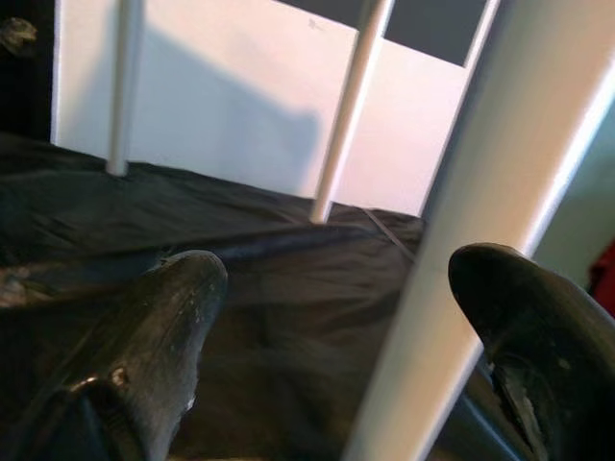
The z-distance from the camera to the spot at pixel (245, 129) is 768mm.
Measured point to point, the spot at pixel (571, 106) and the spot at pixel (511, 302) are 69mm apart.
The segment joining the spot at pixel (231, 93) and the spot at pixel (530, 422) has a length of 749mm.
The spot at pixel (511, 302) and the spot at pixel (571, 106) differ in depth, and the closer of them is the spot at pixel (511, 302).
